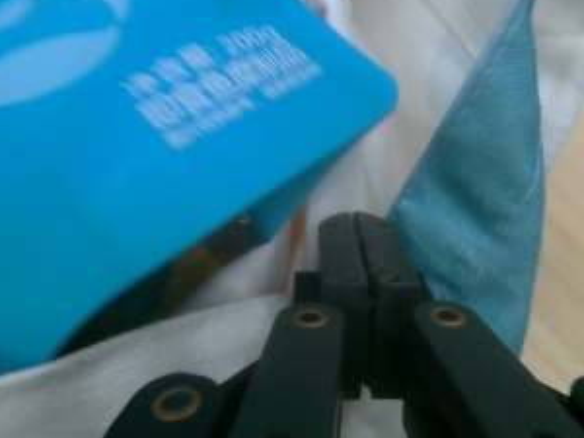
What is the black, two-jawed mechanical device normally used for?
Picking up objects
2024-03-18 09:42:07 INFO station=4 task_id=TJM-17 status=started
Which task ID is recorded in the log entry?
The task ID recorded in the log entry is TJM-17.
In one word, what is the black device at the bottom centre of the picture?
Gripper
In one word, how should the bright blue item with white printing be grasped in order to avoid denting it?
Gently
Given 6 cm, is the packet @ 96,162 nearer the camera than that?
no
